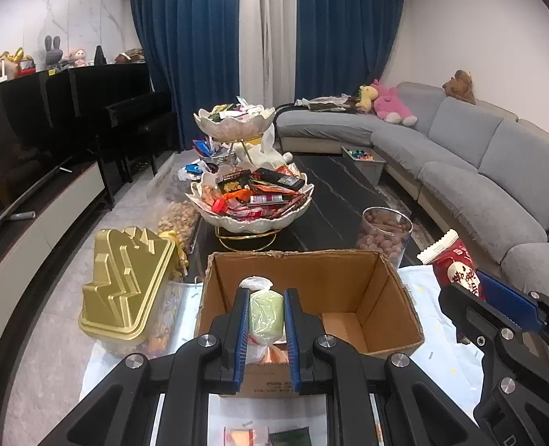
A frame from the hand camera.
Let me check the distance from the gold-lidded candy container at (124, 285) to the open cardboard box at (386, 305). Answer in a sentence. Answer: Going straight from the gold-lidded candy container at (124, 285) to the open cardboard box at (386, 305) covers 35.3 centimeters.
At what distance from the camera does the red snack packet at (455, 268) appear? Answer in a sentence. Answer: The z-distance from the camera to the red snack packet at (455, 268) is 9.8 centimeters.
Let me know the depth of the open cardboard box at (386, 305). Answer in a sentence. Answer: Looking through the camera, the open cardboard box at (386, 305) is about 28.3 centimeters away.
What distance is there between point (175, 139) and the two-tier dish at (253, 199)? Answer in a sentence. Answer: The real-world distance between point (175, 139) and the two-tier dish at (253, 199) is approximately 234.7 centimeters.
